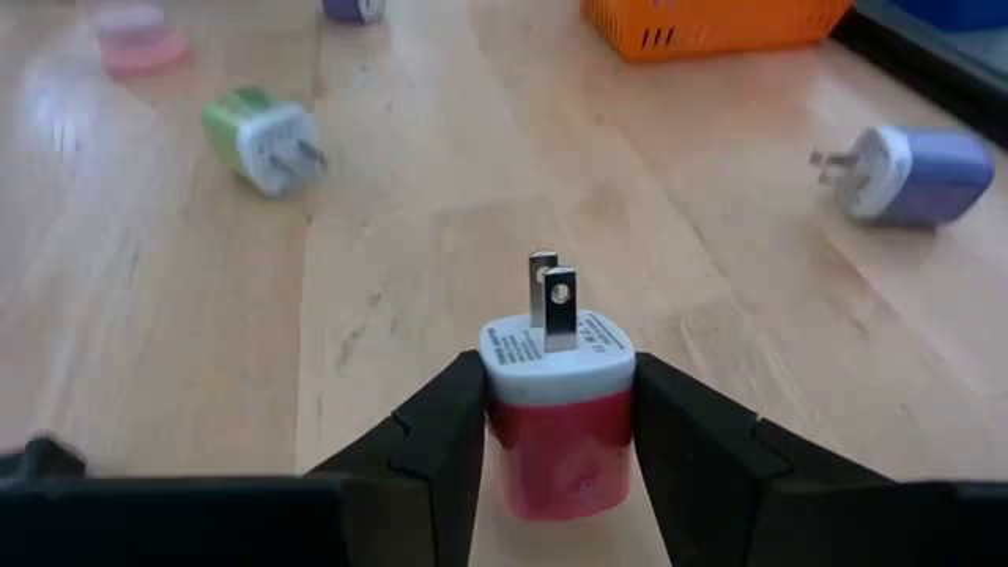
Operator: As seen in the photo, which lies farther from the camera: the red charger plug or the green usb charger?
Robot: The green usb charger.
Operator: Would the green usb charger go between two walls 0.8 inches apart?
Robot: No.
Operator: What is the depth value of the purple roll?
Robot: 6.8 inches.
